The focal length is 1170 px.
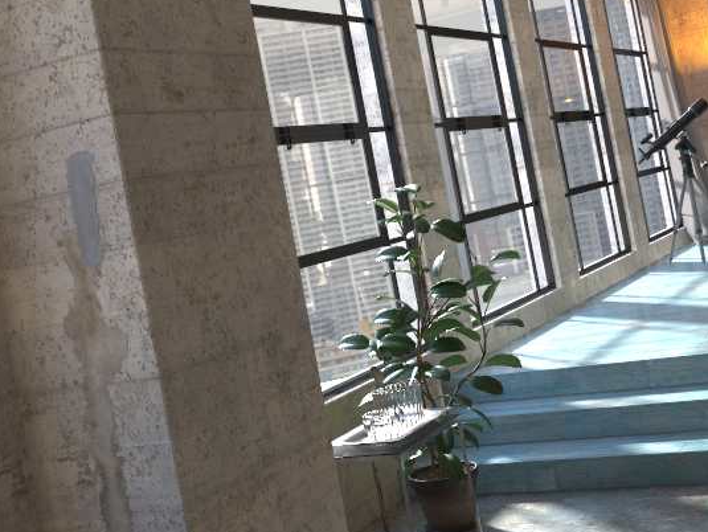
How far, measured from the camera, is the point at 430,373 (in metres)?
5.14

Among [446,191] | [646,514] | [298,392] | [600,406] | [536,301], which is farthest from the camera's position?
[536,301]

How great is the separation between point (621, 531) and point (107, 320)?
2.41 meters

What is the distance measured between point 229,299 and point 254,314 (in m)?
0.15

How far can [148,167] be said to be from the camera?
360cm

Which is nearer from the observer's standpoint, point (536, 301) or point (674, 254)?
point (536, 301)

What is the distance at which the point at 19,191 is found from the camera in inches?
145

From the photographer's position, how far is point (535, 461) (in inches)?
222

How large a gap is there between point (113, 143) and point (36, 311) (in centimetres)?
62

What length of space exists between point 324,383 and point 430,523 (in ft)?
2.69

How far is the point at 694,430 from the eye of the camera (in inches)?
222

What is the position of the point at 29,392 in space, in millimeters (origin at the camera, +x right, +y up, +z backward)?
(-1036, -402, -3768)

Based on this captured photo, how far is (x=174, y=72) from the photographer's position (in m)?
3.78

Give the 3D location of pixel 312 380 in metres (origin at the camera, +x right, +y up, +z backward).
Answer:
(-0.15, -0.41, -4.29)

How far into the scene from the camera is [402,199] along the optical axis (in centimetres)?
666

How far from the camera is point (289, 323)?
13.8 feet

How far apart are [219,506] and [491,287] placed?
1901mm

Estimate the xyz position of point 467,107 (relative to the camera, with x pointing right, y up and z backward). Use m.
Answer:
(0.75, 1.05, -7.74)

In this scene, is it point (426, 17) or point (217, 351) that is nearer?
point (217, 351)

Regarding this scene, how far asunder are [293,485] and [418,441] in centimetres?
68

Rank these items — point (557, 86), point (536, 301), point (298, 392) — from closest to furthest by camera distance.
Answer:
point (298, 392) < point (536, 301) < point (557, 86)

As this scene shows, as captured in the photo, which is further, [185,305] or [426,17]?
[426,17]

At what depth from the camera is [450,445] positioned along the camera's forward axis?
5.15 meters
